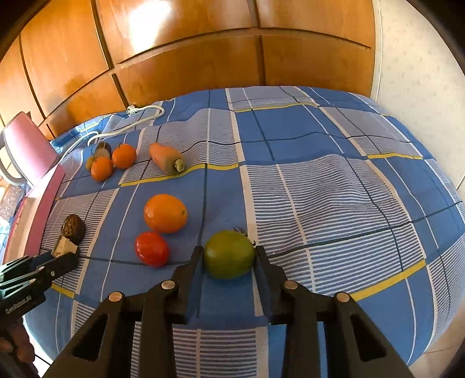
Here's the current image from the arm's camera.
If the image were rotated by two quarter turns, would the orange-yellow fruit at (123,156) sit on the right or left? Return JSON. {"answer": "right"}
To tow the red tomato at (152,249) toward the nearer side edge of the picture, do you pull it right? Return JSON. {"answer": "no"}
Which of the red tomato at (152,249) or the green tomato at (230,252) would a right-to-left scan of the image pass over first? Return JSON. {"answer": "the green tomato"}
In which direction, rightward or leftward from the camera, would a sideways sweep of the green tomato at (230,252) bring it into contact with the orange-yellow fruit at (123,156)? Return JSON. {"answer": "leftward"}
